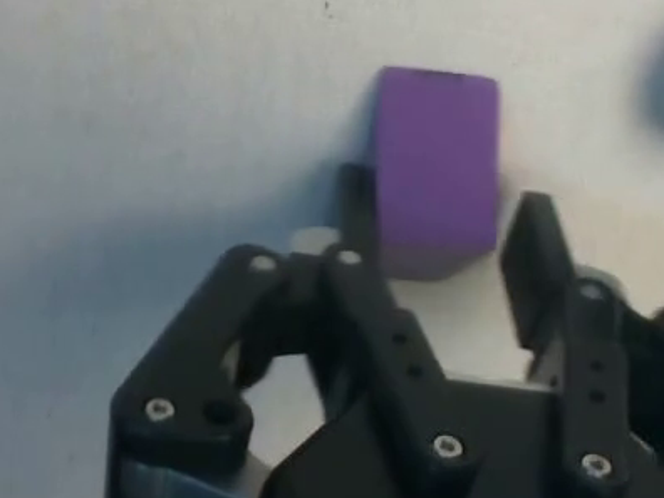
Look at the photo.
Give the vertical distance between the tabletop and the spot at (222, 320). 87 millimetres
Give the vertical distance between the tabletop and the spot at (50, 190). 0 millimetres
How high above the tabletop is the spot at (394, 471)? 126 millimetres
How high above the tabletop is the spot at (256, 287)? 77 millimetres
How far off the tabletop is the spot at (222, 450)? 118 millimetres
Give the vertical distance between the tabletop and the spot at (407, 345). 102 millimetres
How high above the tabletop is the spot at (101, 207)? 0 millimetres
